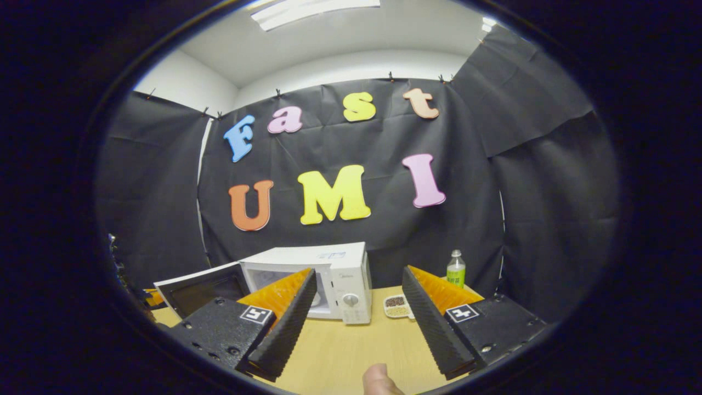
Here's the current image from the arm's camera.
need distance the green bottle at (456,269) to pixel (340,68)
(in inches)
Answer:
63.0 inches.
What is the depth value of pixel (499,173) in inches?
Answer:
27.9 inches.
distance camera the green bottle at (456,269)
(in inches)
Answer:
17.8 inches.
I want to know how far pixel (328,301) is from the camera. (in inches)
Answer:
17.9 inches.
